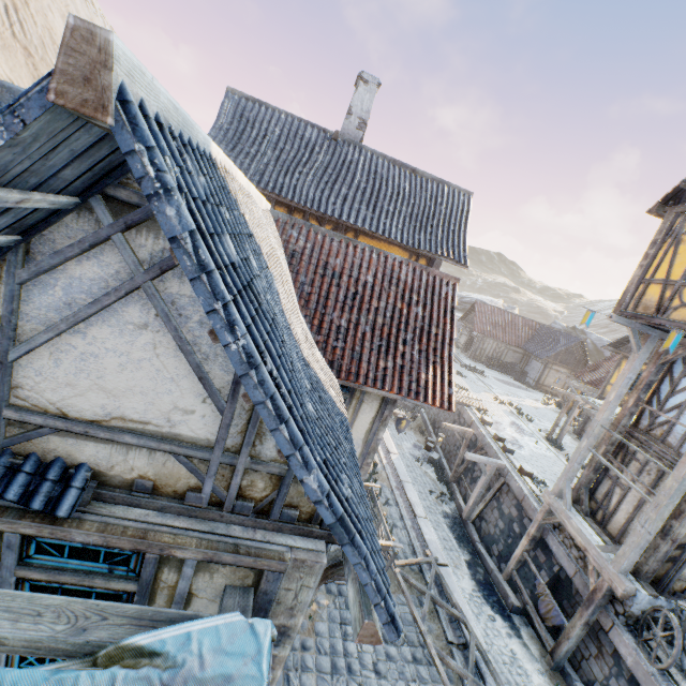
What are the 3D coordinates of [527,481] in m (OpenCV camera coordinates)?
(7.25, 5.44, 13.45)

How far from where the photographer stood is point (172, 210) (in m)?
1.59

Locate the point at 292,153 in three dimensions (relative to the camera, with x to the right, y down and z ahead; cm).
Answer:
(-182, -675, 1224)

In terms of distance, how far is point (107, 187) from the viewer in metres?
2.22

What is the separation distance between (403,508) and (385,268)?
21.8ft

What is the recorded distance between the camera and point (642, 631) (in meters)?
7.95

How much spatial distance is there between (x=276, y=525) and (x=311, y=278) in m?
6.23

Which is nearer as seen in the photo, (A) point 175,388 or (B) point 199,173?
(B) point 199,173

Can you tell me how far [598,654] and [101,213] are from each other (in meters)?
13.4

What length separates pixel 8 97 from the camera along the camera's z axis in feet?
12.3

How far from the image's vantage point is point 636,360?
9.84m

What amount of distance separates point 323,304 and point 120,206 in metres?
6.09

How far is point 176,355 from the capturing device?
2625 millimetres

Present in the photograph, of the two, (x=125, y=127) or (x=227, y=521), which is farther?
(x=227, y=521)

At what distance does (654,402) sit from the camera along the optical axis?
993cm

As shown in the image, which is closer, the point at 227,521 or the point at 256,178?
the point at 227,521

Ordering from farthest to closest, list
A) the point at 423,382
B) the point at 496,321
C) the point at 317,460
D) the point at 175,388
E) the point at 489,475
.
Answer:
1. the point at 496,321
2. the point at 489,475
3. the point at 423,382
4. the point at 175,388
5. the point at 317,460

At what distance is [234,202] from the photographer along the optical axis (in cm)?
317

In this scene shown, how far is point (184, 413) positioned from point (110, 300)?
3.29ft

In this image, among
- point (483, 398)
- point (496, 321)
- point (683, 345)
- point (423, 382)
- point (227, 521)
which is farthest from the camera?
point (496, 321)

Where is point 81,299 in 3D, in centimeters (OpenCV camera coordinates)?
(-185, -31, 243)

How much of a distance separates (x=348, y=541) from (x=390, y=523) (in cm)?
701

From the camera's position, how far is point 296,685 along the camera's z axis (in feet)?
16.4
